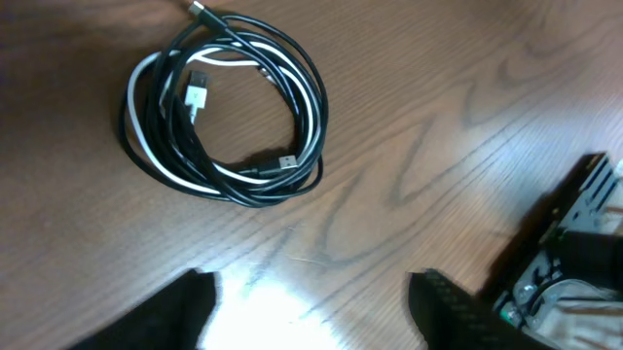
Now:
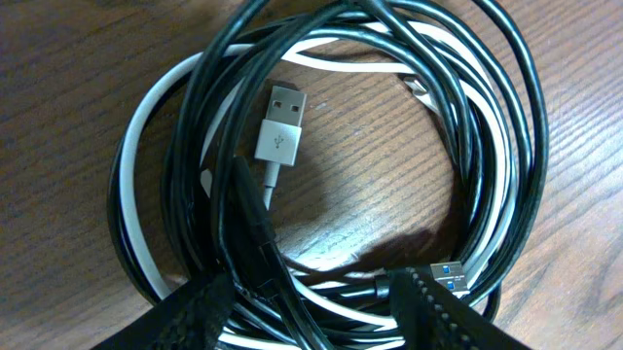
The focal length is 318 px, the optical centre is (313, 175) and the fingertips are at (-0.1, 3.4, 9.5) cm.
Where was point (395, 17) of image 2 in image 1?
[242, 39]
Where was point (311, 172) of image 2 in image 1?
[215, 114]
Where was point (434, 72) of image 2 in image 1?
[266, 62]
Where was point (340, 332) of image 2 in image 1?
[240, 186]
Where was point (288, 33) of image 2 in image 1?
[194, 46]
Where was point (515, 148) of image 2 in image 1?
[313, 97]
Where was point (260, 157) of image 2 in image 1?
[187, 102]
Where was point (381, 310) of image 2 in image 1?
[258, 177]
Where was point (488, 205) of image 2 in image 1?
[306, 128]
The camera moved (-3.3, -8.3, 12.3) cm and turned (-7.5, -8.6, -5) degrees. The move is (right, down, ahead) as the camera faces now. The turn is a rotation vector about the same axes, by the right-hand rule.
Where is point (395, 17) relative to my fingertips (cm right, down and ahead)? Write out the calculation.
In image 1: (242, 39)
Lens distortion: small
Without the rotation = (242, 39) rotated by (7.5, 8.6, 5) degrees = (302, -14)
Parallax in x = 302 - 395 = -93 px
Pixels from centre = 302 - 313 = -11 px
Depth = (focal length × move right - pixels from centre × move ahead) / parallax = (318 × (-3.3) - (-11) × 12.3) / (-93) = (-1049.4 - (-135.3)) / (-93) = -914.1 / (-93) = 9.8 cm
Right of the camera = (x - centre x) × depth / focal length = (395 - 313) × 9.8 / 318 = 2.5 cm
Down from the camera = (y - centre y) × depth / focal length = (17 - 175) × 9.8 / 318 = -4.9 cm
From the fingertips = (right, down, depth) - fingertips = (2.5, -4.9, 9.8) - (-0.1, 3.4, 9.5) = (2.6, -8.3, 0.3) cm
Between the fingers? no
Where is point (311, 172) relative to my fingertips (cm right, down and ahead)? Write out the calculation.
In image 1: (215, 114)
Lens distortion: small
Without the rotation = (215, 114) rotated by (7.5, 8.6, 5) degrees = (270, 66)
Parallax in y = 66 - 172 = -106 px
Pixels from centre = 66 - 175 = -109 px
Depth = (focal length × move down - pixels from centre × move ahead) / parallax = (318 × (-8.3) - (-109) × 12.3) / (-106) = (-2639.4 - (-1340.7)) / (-106) = -1298.7 / (-106) = 12.3 cm
Right of the camera = (x - centre x) × depth / focal length = (311 - 313) × 12.3 / 318 = -0.1 cm
Down from the camera = (y - centre y) × depth / focal length = (172 - 175) × 12.3 / 318 = -0.1 cm
From the fingertips = (right, down, depth) - fingertips = (-0.1, -0.1, 12.3) - (-0.1, 3.4, 9.5) = (0.0, -3.5, 2.8) cm
Between the fingers? no
